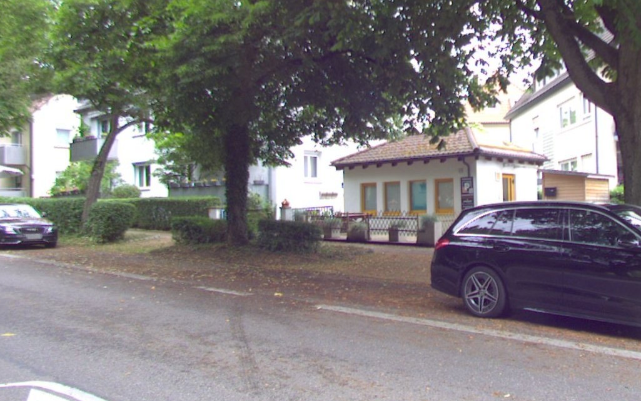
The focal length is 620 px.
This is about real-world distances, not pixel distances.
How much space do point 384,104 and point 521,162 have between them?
8.04m

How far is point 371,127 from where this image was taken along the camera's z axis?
1946cm

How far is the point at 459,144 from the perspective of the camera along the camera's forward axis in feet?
68.3

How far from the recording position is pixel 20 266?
1571 centimetres

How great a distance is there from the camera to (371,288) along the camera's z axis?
35.0 ft

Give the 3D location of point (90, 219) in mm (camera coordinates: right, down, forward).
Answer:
(-7612, 602, 22574)

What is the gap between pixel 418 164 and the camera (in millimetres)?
21479

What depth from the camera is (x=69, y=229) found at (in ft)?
77.0

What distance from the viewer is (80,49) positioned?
46.1 feet

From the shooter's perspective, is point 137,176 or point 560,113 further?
point 137,176

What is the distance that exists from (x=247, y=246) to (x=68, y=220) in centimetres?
1000

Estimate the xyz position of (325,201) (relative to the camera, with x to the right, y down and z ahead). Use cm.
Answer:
(30, 5, 2879)

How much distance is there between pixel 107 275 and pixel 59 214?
11.7 meters

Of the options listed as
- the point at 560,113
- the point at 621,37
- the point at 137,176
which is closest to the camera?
the point at 621,37

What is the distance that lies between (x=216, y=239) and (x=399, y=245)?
518 centimetres

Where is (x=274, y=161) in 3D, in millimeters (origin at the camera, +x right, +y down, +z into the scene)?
(-1304, -1127, 18821)

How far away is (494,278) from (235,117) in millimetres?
8293

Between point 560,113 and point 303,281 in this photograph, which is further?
point 560,113

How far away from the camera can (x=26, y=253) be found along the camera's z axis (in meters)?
20.0

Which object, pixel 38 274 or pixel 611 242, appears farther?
pixel 38 274

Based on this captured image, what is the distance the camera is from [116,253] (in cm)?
1962

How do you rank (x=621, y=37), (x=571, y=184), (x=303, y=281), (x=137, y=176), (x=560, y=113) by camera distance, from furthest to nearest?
(x=137, y=176) → (x=560, y=113) → (x=571, y=184) → (x=303, y=281) → (x=621, y=37)

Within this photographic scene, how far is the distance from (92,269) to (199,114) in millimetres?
4058
